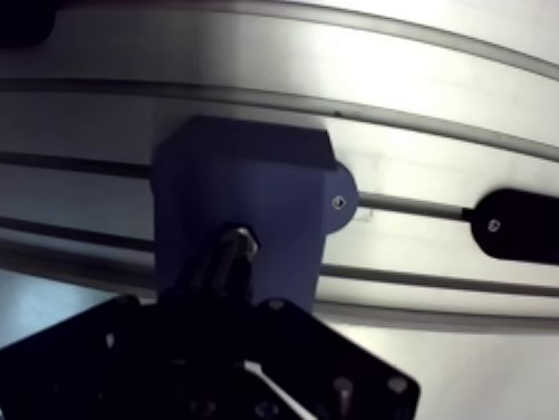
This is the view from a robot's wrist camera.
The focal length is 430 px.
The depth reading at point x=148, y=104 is 23 centimetres.
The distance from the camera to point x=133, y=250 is 27 centimetres.
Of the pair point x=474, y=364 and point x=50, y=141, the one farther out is point x=474, y=364.
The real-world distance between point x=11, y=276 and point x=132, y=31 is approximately 19 centimetres.
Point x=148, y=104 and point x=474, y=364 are 28 centimetres apart.
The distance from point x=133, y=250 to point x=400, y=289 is 18 centimetres.
